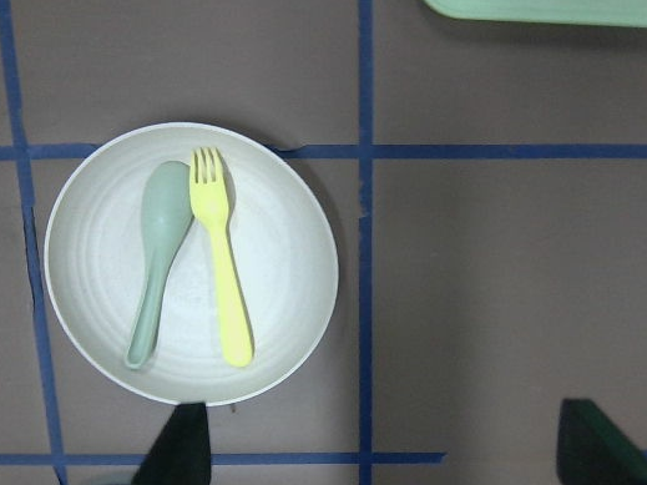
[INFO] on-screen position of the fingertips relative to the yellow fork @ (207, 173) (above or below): below
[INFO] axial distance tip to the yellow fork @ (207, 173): 10 inches
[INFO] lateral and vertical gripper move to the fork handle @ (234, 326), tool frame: 4 inches left / 2 inches down
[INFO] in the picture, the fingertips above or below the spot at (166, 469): above
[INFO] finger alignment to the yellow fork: 4 inches left / 2 inches up
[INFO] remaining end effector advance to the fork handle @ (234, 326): 10 inches
